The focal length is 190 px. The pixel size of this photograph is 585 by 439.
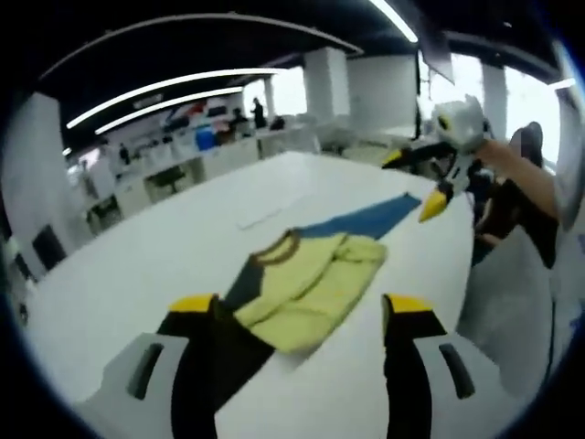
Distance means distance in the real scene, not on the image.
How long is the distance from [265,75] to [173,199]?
6.093m

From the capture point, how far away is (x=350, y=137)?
327.7 cm

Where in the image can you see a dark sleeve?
(228, 339)

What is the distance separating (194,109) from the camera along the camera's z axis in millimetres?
4931

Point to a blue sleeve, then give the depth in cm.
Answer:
(362, 219), 53.8 cm

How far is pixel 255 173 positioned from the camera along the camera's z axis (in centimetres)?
100.7

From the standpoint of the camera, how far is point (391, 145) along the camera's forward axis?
2111 millimetres

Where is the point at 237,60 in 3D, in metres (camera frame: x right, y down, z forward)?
(-1.629, -4.028, 3.731)

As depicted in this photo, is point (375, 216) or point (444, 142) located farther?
point (375, 216)

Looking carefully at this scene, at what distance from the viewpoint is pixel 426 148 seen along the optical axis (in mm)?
259

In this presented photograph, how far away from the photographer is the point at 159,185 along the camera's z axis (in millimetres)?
2497

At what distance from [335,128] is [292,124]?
0.846m

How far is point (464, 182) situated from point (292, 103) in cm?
579.2

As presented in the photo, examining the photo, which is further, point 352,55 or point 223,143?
point 352,55

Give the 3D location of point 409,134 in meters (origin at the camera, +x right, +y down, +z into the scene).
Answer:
(1.395, -1.005, 2.024)

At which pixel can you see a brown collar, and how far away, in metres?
[279,249], 0.461 metres

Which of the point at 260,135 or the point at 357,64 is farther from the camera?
the point at 357,64

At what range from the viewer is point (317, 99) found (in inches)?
156.68

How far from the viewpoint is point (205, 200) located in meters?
0.772

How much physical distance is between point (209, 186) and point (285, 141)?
1.707 metres
